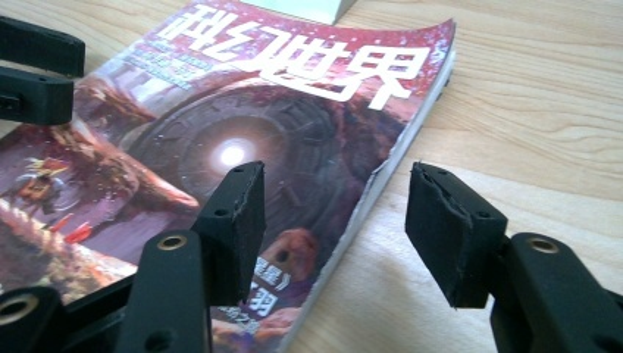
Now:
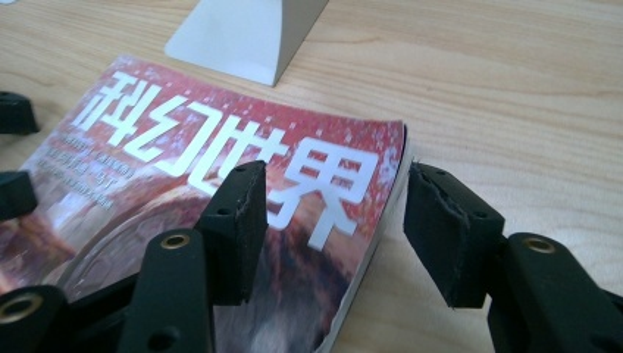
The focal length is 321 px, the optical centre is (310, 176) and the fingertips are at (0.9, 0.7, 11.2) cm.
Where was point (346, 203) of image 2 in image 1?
[401, 80]
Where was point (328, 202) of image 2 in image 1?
[386, 81]
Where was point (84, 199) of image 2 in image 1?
[165, 83]
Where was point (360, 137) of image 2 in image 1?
[414, 40]
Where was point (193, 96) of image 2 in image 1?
[265, 22]
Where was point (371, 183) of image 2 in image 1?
[423, 65]
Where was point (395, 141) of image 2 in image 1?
[445, 35]
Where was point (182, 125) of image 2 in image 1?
[256, 40]
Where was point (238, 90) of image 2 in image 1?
[305, 20]
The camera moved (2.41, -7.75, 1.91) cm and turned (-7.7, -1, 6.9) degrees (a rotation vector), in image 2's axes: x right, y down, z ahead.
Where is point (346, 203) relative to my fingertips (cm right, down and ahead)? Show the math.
In image 1: (401, 80)
Lens distortion: small
Corrected for the turn = (401, 80) rotated by (7.7, 1, -6.9) degrees = (397, 19)
Shift in y = 19 - 203 = -184 px
Pixels from centre = 19 - 176 = -157 px
Depth = (focal length * move down - pixels from centre * move ahead) / shift = (321 * (-7.75) - (-157) * 1.91) / (-184) = (-2487.75 - (-299.87)) / (-184) = -2187.88 / (-184) = 11.9 cm
Right of the camera = (x - centre x) * depth / focal length = (346 - 310) * 11.9 / 321 = 1.3 cm
Down from the camera = (y - centre y) * depth / focal length = (203 - 176) * 11.9 / 321 = 1.0 cm
Offset = (right, down, depth) - fingertips = (1.3, 1.0, 11.9) - (0.9, 0.7, 11.2) = (0.4, 0.3, 0.7) cm
Is that point where the fingertips would close? maybe
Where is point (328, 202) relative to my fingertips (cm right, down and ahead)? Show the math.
In image 1: (386, 81)
Lens distortion: small
Corrected for the turn = (386, 81) rotated by (7.7, 1, -6.9) degrees = (381, 22)
Shift in y = 22 - 202 = -180 px
Pixels from centre = 22 - 176 = -154 px
Depth = (focal length * move down - pixels from centre * move ahead) / shift = (321 * (-7.75) - (-154) * 1.91) / (-180) = (-2487.75 - (-294.14)) / (-180) = -2193.61 / (-180) = 12.2 cm
Right of the camera = (x - centre x) * depth / focal length = (328 - 310) * 12.2 / 321 = 0.7 cm
Down from the camera = (y - centre y) * depth / focal length = (202 - 176) * 12.2 / 321 = 1.0 cm
Offset = (right, down, depth) - fingertips = (0.7, 1.0, 12.2) - (0.9, 0.7, 11.2) = (-0.2, 0.3, 1.0) cm
Is that point where the fingertips would close? maybe
